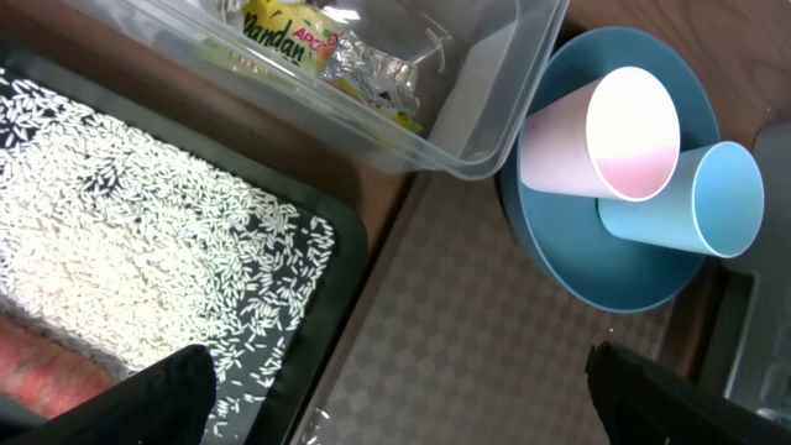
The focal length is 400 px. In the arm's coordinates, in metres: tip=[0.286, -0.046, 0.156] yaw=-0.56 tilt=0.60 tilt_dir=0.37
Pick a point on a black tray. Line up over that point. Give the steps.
Black tray: at (330, 304)
Going straight down, the gripper lands at: (295, 280)
Offset right in the image ~ 0.022 m
Offset up in the image ~ -0.016 m
Image right, in the arm's axes = (cos(yaw), sin(yaw)) = (cos(-0.56), sin(-0.56)) = (0.847, -0.531)
Image up, in the arm's axes = (-sin(yaw), cos(yaw)) = (0.531, 0.847)
Move = offset right * image right + offset up * image up = 0.022 * (0.847, -0.531) + (-0.016) * (0.531, 0.847) = (0.010, -0.025) m
New position = tip + move = (0.286, -0.046) + (0.010, -0.025) = (0.296, -0.071) m
Length of the move = sqrt(0.010**2 + (-0.025)**2) = 0.027 m
Lined up already (within 0.02 m)? 0.027 >= 0.02, so no
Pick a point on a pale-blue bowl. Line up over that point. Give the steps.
Pale-blue bowl: at (624, 276)
Going straight down, the gripper lands at: (295, 280)
Offset right in the image ~ 0.252 m
Offset up in the image ~ -0.004 m
Image right, in the arm's axes = (cos(yaw), sin(yaw)) = (cos(-0.56), sin(-0.56)) = (0.847, -0.531)
Image up, in the arm's axes = (-sin(yaw), cos(yaw)) = (0.531, 0.847)
Move = offset right * image right + offset up * image up = 0.252 * (0.847, -0.531) + (-0.004) * (0.531, 0.847) = (0.211, -0.137) m
New position = tip + move = (0.286, -0.046) + (0.211, -0.137) = (0.497, -0.183) m
Length of the move = sqrt(0.211**2 + (-0.137)**2) = 0.252 m
Lined up already (within 0.02 m)? 0.252 >= 0.02, so no
